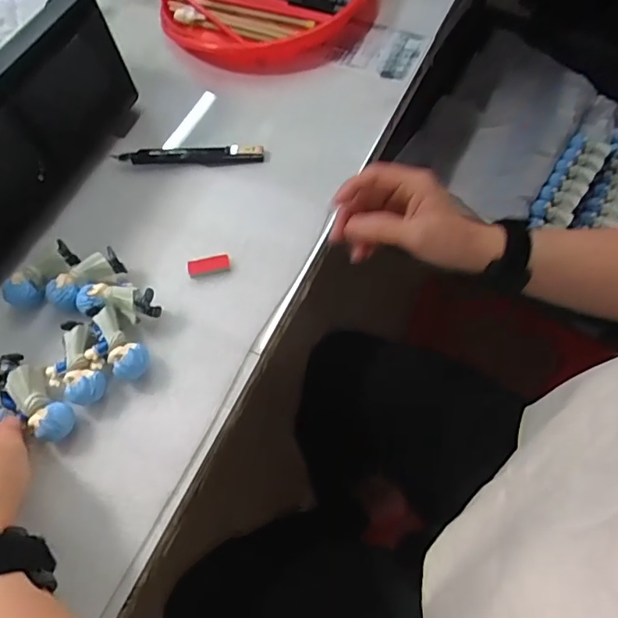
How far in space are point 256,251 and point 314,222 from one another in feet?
0.189

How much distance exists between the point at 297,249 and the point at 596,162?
53.1 cm

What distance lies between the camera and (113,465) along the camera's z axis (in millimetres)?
359

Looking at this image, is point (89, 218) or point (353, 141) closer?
point (89, 218)

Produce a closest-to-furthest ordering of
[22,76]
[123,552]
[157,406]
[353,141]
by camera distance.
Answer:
[123,552]
[157,406]
[22,76]
[353,141]

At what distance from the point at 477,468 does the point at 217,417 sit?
403 millimetres

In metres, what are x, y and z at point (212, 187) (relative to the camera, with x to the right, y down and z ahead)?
(-0.088, -0.110, 0.466)

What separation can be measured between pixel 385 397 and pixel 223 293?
0.340 m

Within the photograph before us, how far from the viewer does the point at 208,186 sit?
46.7 centimetres

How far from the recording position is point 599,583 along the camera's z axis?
0.209m

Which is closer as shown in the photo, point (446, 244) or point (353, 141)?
point (446, 244)

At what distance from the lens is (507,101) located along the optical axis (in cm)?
76.0

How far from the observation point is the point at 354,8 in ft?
1.737

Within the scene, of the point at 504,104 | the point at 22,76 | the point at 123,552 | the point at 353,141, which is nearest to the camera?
the point at 123,552

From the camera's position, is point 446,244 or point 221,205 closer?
point 446,244

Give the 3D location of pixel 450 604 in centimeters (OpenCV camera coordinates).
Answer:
(8.7, 18.2, 31.7)

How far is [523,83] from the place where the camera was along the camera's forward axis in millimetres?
768

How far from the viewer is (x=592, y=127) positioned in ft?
2.551

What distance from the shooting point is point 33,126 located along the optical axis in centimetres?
44.5

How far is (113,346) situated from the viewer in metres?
0.375

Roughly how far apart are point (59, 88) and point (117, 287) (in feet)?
0.649

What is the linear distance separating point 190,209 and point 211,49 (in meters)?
0.191

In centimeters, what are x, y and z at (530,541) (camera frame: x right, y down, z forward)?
(11.8, 12.4, 27.4)
